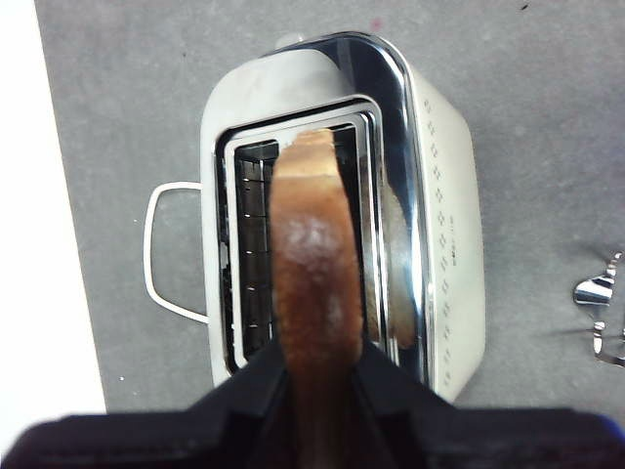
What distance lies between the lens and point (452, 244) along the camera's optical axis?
0.279 m

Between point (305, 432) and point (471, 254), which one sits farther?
point (471, 254)

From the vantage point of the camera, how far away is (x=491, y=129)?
1.243 feet

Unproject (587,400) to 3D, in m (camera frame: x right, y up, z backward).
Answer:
(0.210, -0.130, -0.350)

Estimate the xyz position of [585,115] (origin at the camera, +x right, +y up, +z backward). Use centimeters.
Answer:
(20.6, 9.2, -34.5)

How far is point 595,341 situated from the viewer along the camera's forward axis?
34.6 centimetres

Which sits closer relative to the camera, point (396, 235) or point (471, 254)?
point (396, 235)

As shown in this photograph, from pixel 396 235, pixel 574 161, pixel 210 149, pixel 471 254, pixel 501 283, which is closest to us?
pixel 396 235

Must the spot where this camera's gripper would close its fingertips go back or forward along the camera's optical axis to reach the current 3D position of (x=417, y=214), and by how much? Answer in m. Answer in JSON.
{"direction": "forward", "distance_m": 0.110}

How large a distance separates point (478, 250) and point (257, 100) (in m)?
0.205

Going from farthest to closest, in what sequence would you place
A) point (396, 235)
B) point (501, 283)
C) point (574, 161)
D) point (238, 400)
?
point (501, 283) > point (574, 161) > point (396, 235) > point (238, 400)

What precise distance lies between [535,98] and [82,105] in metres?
0.606

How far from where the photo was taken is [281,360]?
0.098 metres

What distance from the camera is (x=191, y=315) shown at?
1.838 feet

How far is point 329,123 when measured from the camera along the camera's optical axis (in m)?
0.255

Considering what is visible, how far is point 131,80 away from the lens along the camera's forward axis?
0.602 metres

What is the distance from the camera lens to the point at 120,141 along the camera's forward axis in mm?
618

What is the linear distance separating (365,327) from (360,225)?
0.187 feet

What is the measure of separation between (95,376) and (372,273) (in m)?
0.554

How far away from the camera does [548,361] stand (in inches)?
14.30

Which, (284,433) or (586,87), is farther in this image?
(586,87)

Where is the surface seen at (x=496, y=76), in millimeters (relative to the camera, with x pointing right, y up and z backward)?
(149, 134, -376)

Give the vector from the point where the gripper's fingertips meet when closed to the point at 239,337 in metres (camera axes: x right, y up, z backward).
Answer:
(-0.054, -0.038, -0.169)

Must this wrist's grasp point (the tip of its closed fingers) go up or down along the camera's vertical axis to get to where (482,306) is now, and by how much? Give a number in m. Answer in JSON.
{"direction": "down", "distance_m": 0.028}

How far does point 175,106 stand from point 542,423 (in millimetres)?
581

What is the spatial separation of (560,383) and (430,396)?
33.8 centimetres

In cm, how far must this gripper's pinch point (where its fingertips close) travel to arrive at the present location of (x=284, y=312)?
3.8
